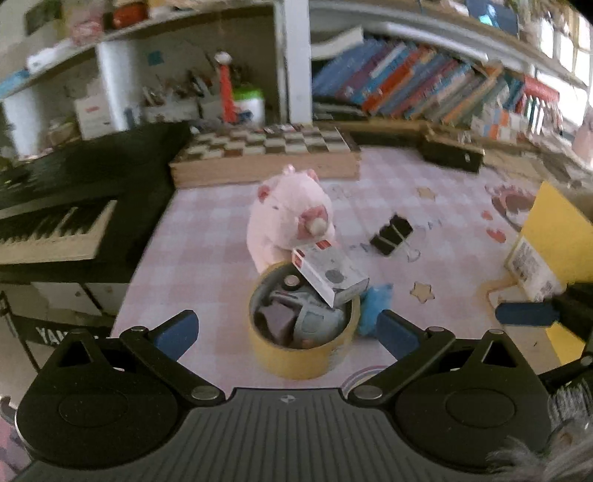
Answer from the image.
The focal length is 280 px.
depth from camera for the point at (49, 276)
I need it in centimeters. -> roughly 29.0 centimeters
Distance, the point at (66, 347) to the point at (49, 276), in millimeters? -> roughly 353 millimeters
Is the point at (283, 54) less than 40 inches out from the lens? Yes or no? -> yes
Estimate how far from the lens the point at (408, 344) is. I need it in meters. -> roughly 0.098 meters
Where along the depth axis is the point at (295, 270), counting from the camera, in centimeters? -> roughly 21.1 centimeters
